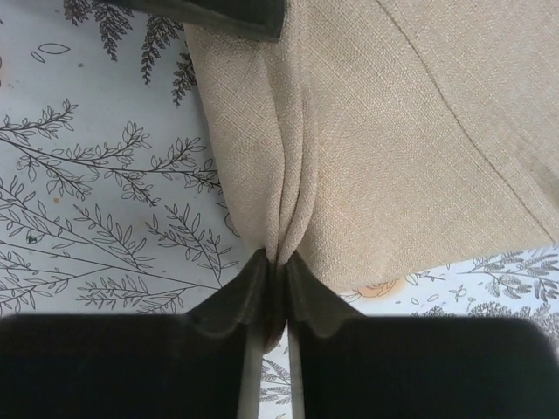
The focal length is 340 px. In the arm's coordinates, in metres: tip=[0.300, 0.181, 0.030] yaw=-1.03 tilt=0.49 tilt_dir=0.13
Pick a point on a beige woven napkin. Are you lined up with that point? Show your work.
Beige woven napkin: pixel (385, 140)
Spot straight below the gripper: (276, 257)
Error right in the picture ≈ 0.049 m
Error up in the picture ≈ 0.047 m
Picture right, in the arm's axes = (cos(yaw), sin(yaw)) = (cos(-1.03), sin(-1.03)) = (0.515, -0.857)
Picture up, in the arm's axes = (-sin(yaw), cos(yaw)) = (0.857, 0.515)
Move = error right × picture right + error up × picture up = 0.049 × (0.515, -0.857) + 0.047 × (0.857, 0.515) = (0.066, -0.018) m
New position = tip + move = (0.300, 0.181) + (0.066, -0.018) = (0.366, 0.163) m
Distance to move = √(0.066² + (-0.018)²) = 0.068 m
Lined up (within 0.02 m)? 0.068 ≥ 0.02, so no
